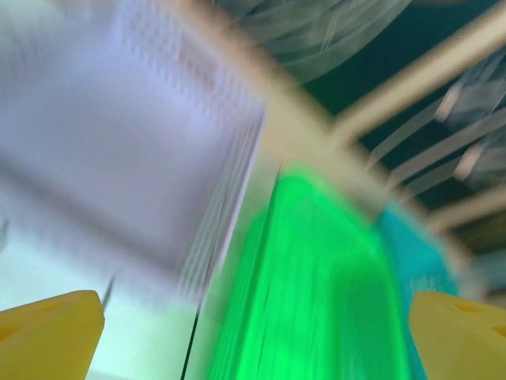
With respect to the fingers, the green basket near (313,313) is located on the right.
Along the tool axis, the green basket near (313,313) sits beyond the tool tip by 28 cm.
